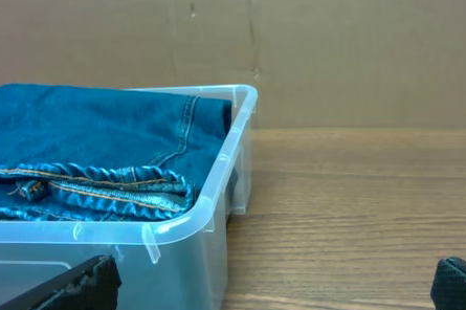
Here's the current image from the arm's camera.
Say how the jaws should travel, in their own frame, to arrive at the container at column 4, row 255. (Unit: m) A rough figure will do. Left by 0.17 m, down by 0.07 m, forward by 0.09 m
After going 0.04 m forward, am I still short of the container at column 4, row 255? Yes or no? Yes
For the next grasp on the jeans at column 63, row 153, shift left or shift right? Left
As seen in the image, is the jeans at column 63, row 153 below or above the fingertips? Above
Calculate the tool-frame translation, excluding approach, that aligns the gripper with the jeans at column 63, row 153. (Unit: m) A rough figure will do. Left by 0.18 m, down by 0.05 m
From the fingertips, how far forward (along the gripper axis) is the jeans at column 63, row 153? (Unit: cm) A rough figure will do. 19 cm
